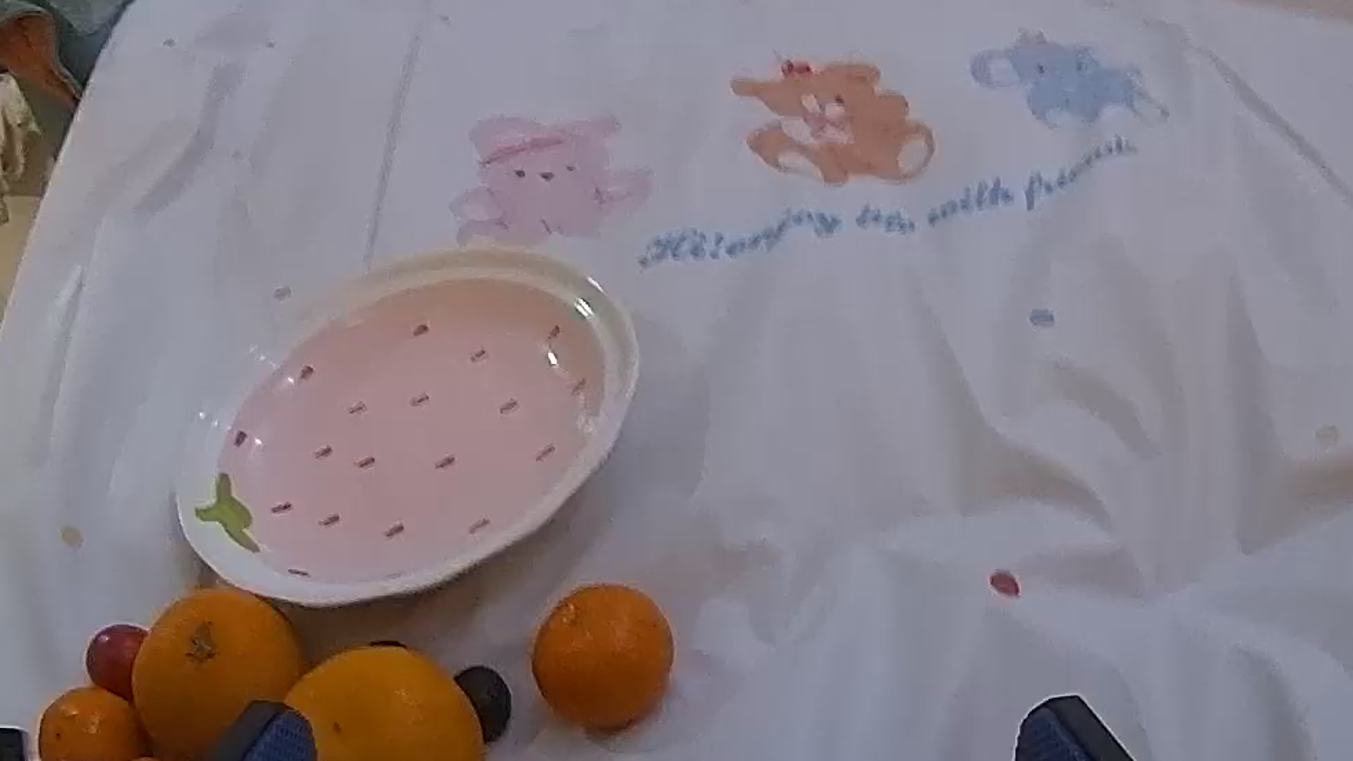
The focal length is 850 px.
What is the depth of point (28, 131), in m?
0.67
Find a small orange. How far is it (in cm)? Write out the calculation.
Location: (605, 645)
Endpoints: (569, 718), (640, 593)
Size in pixels = √((640 − 569)² + (718 − 593)²) = 144 px
True size ≈ 4.3 cm
Depth = focal length × true size ÷ size in pixels = 850 × 4.3 ÷ 144 = 25.4 cm
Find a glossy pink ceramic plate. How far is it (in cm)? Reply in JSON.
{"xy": [452, 397], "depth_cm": 36.1}
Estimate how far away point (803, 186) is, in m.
0.41
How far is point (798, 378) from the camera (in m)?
0.33
